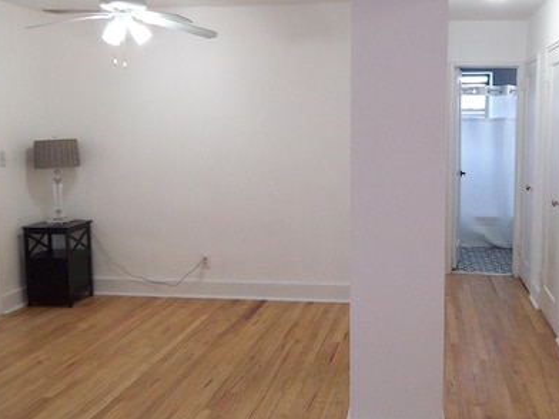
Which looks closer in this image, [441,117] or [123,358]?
[441,117]

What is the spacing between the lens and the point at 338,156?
13.2 feet

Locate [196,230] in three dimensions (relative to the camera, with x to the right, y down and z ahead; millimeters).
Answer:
(-714, 170, 4435)

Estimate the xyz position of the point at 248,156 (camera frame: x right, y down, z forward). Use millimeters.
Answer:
(-249, -468, 4196)

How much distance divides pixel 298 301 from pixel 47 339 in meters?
1.87

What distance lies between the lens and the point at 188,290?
14.9ft

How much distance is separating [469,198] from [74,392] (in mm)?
4439

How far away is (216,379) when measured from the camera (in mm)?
3062

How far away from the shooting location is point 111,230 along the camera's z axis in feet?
15.2

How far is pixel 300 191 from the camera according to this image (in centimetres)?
415

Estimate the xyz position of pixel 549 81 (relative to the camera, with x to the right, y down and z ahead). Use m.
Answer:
(2.08, -0.98, 3.41)

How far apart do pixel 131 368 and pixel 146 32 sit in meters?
2.12

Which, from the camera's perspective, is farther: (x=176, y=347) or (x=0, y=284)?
(x=0, y=284)

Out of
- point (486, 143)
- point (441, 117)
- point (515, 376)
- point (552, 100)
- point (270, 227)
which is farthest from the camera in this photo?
point (486, 143)

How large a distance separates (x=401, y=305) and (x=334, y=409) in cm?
85

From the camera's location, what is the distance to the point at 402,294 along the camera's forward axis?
2.14m

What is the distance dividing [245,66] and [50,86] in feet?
5.90

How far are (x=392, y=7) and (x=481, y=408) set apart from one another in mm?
2097

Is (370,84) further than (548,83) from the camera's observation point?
No

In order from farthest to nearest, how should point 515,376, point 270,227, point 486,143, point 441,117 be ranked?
point 486,143 > point 270,227 > point 515,376 > point 441,117

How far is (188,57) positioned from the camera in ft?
13.7

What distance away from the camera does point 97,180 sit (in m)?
4.58

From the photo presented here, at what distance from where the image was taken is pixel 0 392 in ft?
10.2
